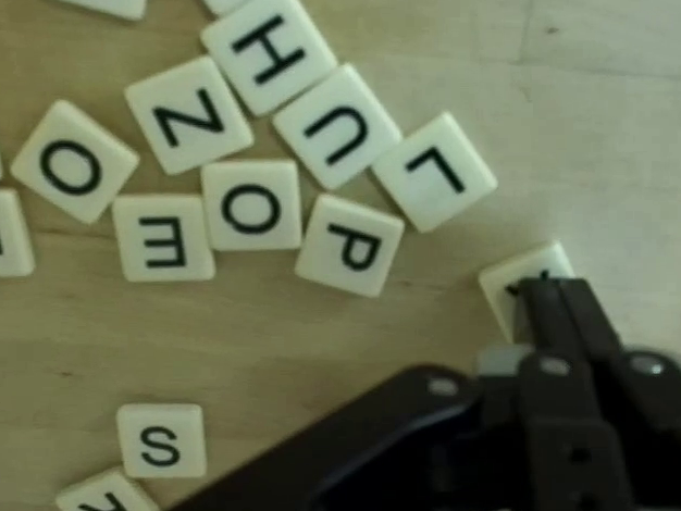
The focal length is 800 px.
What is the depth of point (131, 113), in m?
0.15
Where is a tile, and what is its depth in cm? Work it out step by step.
Pixel: (77, 162)
Opposite edges: (33, 133), (116, 193)
Apparent size = √((116 - 33)² + (193 - 133)²) = 102 px
Physical size ≈ 1.9 cm
Depth = focal length × physical size / apparent size = 800 × 1.9 / 102 = 14.9 cm
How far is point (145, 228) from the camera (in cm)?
16.2
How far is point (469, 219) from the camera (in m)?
0.17
